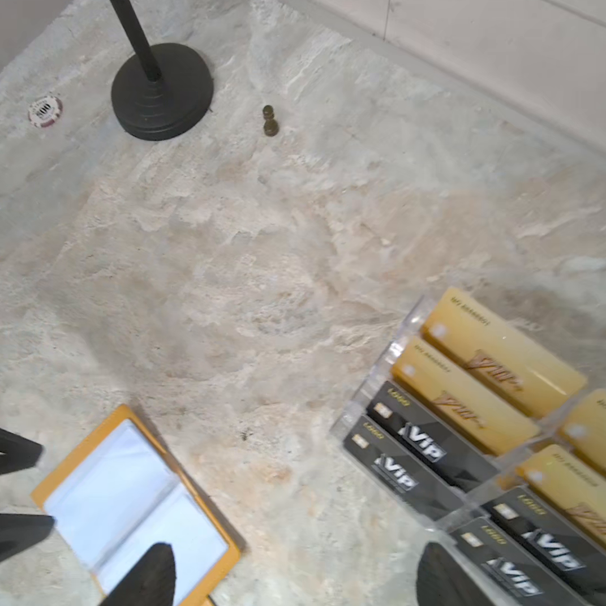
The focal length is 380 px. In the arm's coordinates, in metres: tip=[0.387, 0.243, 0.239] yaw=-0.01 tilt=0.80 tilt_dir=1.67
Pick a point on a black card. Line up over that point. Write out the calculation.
Black card: at (527, 518)
Spot straight below the gripper: (321, 507)
Gap right in the image ≈ 0.131 m
Gap up in the image ≈ -0.002 m
Image right, in the arm's axes = (cos(yaw), sin(yaw)) = (cos(-0.01), sin(-0.01)) = (1.000, -0.010)
Image up, in the arm's axes = (-sin(yaw), cos(yaw)) = (0.010, 1.000)
Move = gap right · image right + gap up · image up = 0.131 · (1.000, -0.010) + (-0.002) · (0.010, 1.000) = (0.131, -0.003) m
New position = tip + move = (0.387, 0.243) + (0.131, -0.003) = (0.518, 0.240) m
Length of the move = √(0.131² + (-0.003)²) = 0.131 m
Lined up to begin with (within 0.02 m)? 0.131 ≥ 0.02, so no
